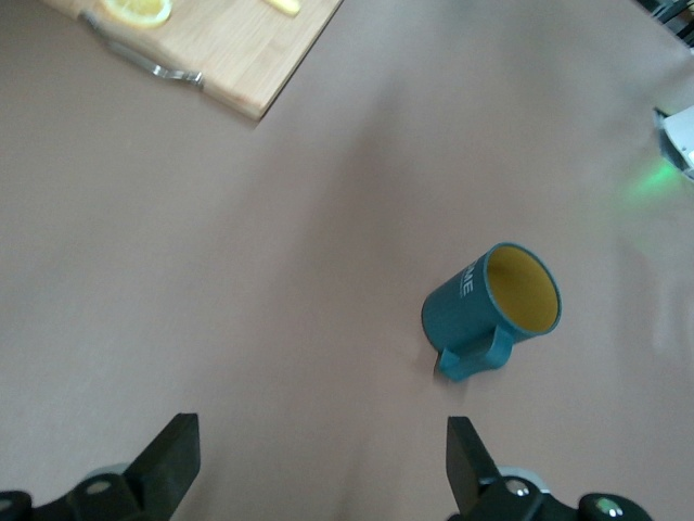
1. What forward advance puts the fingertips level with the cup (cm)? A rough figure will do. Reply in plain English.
The forward offset of the cup from the gripper's fingertips along the tool axis is 16 centimeters.
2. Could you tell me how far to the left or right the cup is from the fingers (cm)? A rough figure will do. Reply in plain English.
The left/right displacement of the cup relative to the tool tip is 12 centimeters right.
